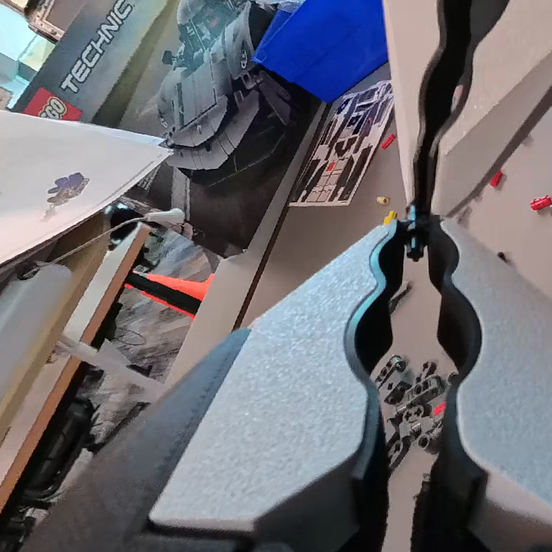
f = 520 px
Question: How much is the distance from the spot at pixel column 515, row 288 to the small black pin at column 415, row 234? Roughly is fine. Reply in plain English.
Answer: 0.05 m or so.

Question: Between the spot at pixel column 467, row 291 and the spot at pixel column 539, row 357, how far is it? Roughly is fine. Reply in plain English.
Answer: The distance is about 0.02 m.

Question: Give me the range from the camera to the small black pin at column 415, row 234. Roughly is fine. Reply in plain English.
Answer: 0.14 m, roughly.

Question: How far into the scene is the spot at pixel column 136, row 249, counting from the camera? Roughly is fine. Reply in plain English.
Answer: Close to 1.86 m.

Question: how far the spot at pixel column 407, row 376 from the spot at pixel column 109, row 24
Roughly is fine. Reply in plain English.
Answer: About 0.52 m.

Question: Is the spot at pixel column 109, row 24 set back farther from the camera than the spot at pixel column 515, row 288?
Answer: Yep.

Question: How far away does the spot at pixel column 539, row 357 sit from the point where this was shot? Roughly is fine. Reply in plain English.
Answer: That's 0.08 m.

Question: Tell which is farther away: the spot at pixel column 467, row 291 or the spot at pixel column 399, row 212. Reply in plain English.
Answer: The spot at pixel column 399, row 212 is the more distant one.

